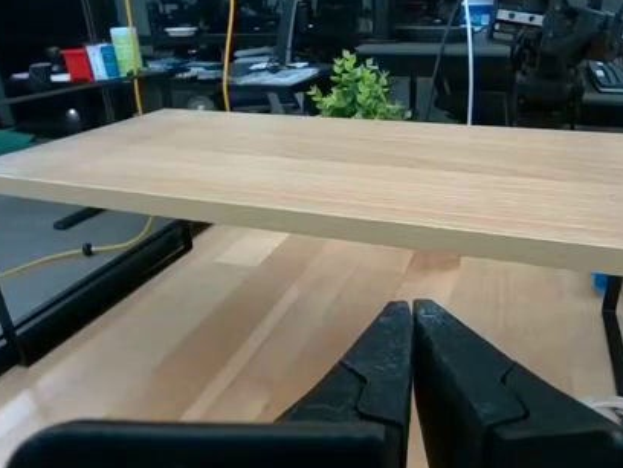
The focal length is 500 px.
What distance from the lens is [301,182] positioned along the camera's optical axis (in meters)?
0.264

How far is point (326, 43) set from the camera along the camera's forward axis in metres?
3.341

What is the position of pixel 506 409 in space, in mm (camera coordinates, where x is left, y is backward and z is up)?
(-24, -59, -22)

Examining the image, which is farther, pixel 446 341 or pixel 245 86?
pixel 245 86

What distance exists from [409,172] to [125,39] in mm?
2381

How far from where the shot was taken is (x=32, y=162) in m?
0.322

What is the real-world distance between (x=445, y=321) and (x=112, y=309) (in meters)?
0.406

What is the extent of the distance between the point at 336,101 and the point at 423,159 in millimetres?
328

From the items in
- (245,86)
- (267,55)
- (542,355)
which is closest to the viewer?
(542,355)

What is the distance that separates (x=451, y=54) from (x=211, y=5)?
9.605ft

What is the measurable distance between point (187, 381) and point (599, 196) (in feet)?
0.938

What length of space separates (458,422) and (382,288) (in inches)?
15.26

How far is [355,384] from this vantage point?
0.067 m

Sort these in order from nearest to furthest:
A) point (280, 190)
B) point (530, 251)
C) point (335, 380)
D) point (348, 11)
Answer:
1. point (335, 380)
2. point (530, 251)
3. point (280, 190)
4. point (348, 11)

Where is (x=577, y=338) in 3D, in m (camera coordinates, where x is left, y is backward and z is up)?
(-0.205, -0.362, -0.081)

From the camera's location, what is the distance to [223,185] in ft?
0.868

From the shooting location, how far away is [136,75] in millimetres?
2289

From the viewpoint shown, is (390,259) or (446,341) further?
(390,259)

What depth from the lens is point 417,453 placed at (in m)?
0.280

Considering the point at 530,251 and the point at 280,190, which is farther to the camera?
the point at 280,190

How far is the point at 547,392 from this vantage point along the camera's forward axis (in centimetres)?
6.3

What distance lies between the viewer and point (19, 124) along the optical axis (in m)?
4.451

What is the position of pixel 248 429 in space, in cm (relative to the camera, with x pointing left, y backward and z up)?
(0.5, -3.6, -1.4)
